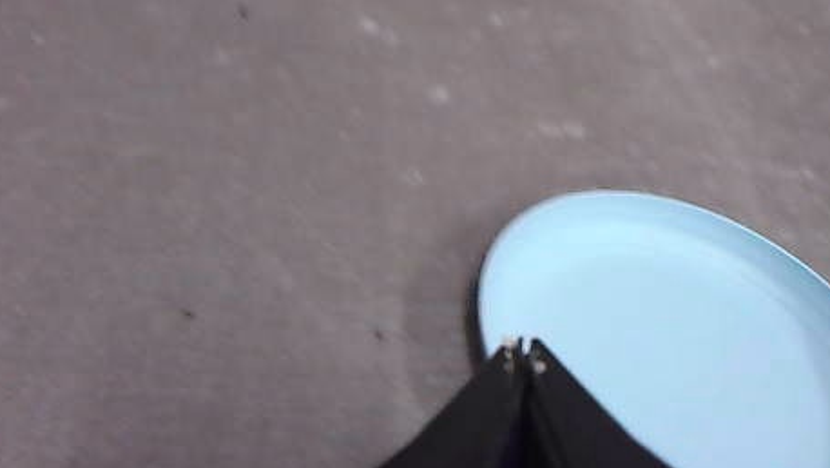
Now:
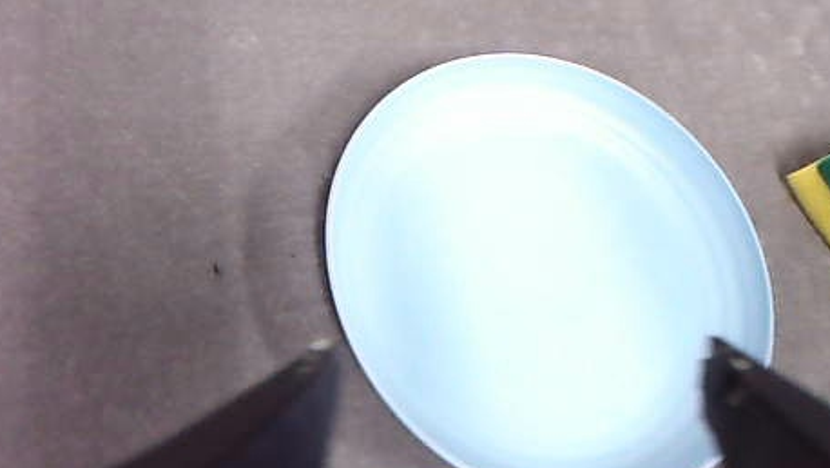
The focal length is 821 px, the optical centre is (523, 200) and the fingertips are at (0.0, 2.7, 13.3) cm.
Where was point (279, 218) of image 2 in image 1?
[434, 304]
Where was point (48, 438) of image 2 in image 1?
[220, 442]
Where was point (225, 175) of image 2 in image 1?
[391, 268]
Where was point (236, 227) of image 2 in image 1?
[397, 306]
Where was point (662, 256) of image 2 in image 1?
[798, 378]
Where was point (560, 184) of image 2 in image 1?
[694, 305]
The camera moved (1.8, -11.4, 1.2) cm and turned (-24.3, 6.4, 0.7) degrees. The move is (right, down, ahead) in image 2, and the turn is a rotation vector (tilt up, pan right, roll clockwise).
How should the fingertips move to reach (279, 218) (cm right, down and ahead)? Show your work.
Same point in image 1: (434, 304)
Lens distortion: small
Corrected for the turn = (434, 304) rotated by (24.3, -6.4, -0.7) degrees = (332, -52)
Parallax in y = -52 - 218 = -270 px
Pixels from centre = -52 - 200 = -252 px
Depth = (focal length * move down - pixels from centre * move ahead) / parallax = (821 * (-11.4) - (-252) * 1.2) / (-270) = (-9359.4 - (-302.4)) / (-270) = -9057 / (-270) = 33.5 cm
Right of the camera = (x - centre x) * depth / focal length = (279 - 523) * 33.5 / 821 = -10.0 cm
Down from the camera = (y - centre y) * depth / focal length = (218 - 200) * 33.5 / 821 = 0.7 cm
From the fingertips = (right, down, depth) - fingertips = (-10.0, 0.7, 33.5) - (0.0, 2.7, 13.3) = (-10.0, -2.0, 20.2) cm
If I closed now, would that point be between the fingertips? no
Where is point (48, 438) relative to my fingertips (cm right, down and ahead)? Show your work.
Same point in image 1: (220, 442)
Lens distortion: small
Corrected for the turn = (220, 442) rotated by (24.3, -6.4, -0.7) degrees = (123, 93)
Parallax in y = 93 - 438 = -345 px
Pixels from centre = 93 - 200 = -107 px
Depth = (focal length * move down - pixels from centre * move ahead) / parallax = (821 * (-11.4) - (-107) * 1.2) / (-345) = (-9359.4 - (-128.4)) / (-345) = -9231 / (-345) = 26.8 cm
Right of the camera = (x - centre x) * depth / focal length = (48 - 523) * 26.8 / 821 = -15.5 cm
Down from the camera = (y - centre y) * depth / focal length = (438 - 200) * 26.8 / 821 = 7.8 cm
From the fingertips = (right, down, depth) - fingertips = (-15.5, 7.8, 26.8) - (0.0, 2.7, 13.3) = (-15.5, 5.1, 13.5) cm
If I closed now, would that point be between the fingertips? no
